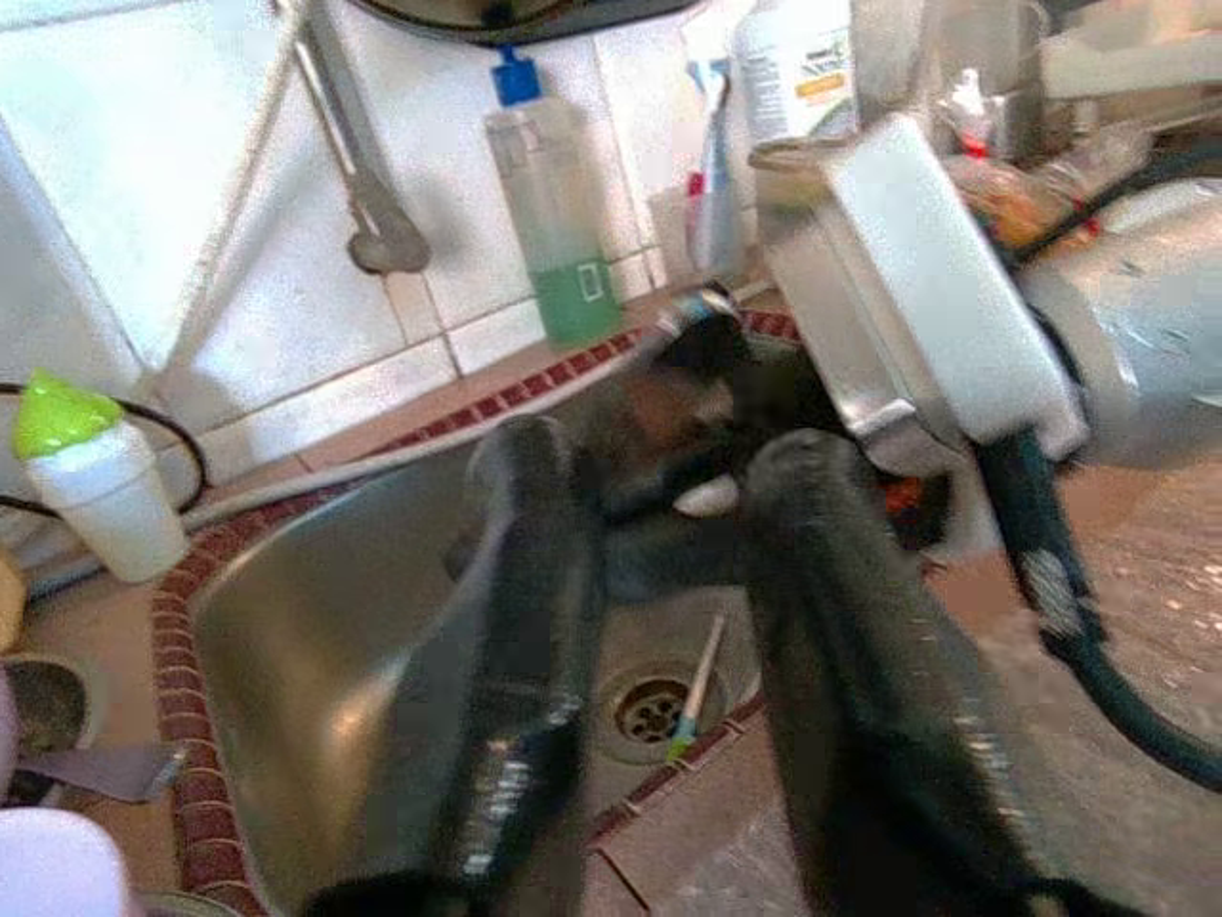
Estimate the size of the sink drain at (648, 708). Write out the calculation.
Real size: about 3.5 cm
Edges: (623, 700), (676, 718)
Apparent size = sqrt((676 - 623)^2 + (718 - 700)^2) = 56 px
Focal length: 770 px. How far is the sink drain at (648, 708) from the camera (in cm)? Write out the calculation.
Depth = focal length * real size / apparent size = 770 * 3.5 / 56 = 48.1 cm
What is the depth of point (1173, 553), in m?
0.240
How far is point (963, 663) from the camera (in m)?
0.066
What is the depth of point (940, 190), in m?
0.109
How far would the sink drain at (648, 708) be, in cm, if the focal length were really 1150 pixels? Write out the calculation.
Depth = focal length * real size / apparent size = 1150 * 3.5 / 56 = 71.9 cm
